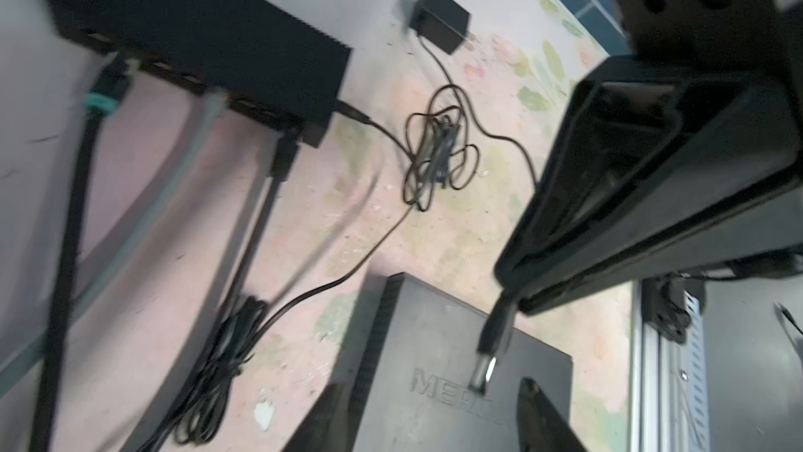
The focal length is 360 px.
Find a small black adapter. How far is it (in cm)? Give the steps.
Position in the image: (440, 21)
Edge pixels: (416, 3), (464, 38)
Size in pixels = √((464 - 416)² + (38 - 3)²) = 59 px
Actual size ≈ 5.1 cm
Depth = focal length × actual size / size in pixels = 360 × 5.1 / 59 = 31.1 cm
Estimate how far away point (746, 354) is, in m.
0.489
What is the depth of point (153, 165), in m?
0.195
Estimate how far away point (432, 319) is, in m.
0.233
